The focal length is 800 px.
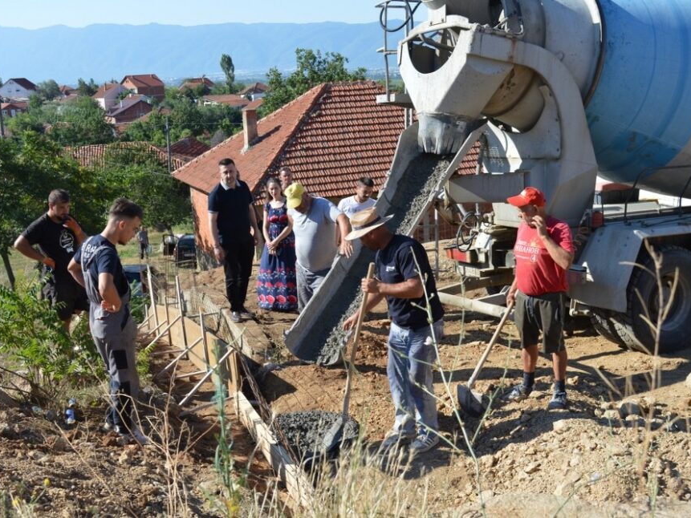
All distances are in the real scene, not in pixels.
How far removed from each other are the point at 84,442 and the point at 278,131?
57.2 ft

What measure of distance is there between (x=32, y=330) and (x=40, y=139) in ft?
52.6

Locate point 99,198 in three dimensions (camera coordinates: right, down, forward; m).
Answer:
(-6.11, -1.50, 19.77)

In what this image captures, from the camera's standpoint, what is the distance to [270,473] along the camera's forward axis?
515 cm

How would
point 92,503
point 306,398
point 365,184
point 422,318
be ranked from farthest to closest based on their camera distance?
point 365,184 > point 306,398 > point 422,318 > point 92,503

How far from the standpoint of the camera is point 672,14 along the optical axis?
706cm

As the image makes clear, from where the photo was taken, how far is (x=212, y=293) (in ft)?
31.9

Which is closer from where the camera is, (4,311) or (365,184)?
(4,311)

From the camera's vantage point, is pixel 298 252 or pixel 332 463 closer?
pixel 332 463

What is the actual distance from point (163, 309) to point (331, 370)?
2.79 m

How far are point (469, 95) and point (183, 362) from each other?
11.9 ft

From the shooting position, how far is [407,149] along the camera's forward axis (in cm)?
720

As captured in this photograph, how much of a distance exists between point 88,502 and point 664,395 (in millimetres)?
4260

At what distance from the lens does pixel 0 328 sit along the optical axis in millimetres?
5680

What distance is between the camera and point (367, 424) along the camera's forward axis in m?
5.59

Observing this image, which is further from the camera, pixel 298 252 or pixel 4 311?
pixel 298 252

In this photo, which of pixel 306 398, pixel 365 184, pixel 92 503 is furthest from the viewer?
pixel 365 184

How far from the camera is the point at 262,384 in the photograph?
6701 mm

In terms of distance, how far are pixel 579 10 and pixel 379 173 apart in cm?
1347

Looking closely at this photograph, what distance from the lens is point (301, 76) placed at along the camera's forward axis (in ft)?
117

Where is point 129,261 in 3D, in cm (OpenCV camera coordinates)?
(-863, 8, 3189)

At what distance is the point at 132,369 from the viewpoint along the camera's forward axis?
5.18m

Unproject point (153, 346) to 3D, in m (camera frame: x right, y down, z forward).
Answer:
(-1.74, 0.79, 7.23)
